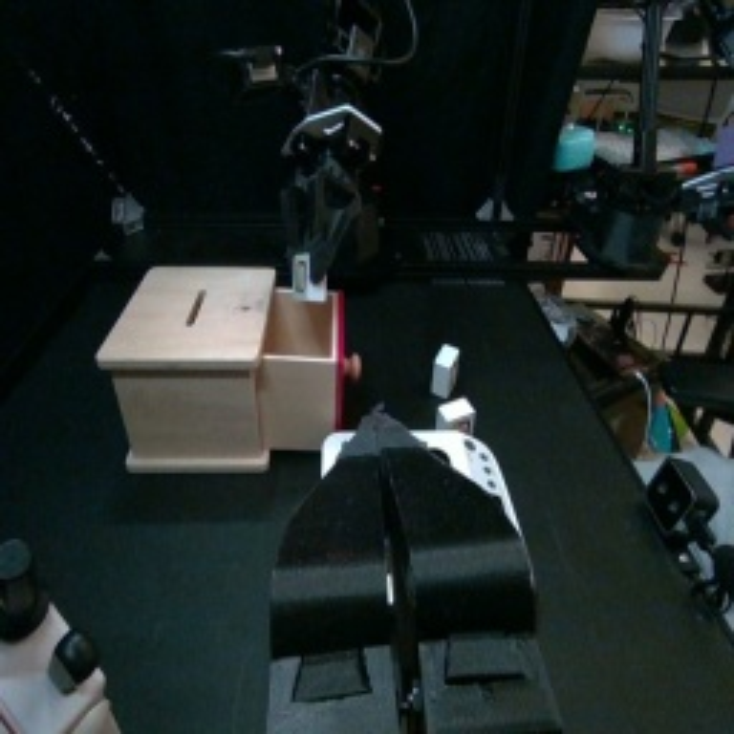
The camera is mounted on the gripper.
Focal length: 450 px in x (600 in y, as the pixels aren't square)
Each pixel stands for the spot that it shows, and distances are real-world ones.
The estimated distance from the point at <250, 709> to the point at <202, 678> is 4.4 cm.
Depth comparison of the point at <30, 506> and the point at <202, 678>: the farther is the point at <30, 506>.
The image puts the point at <597, 468> at a depth of 48.2 cm.
Of the point at <523, 397> and the point at <680, 669>, the more remote from the camera is the point at <523, 397>.
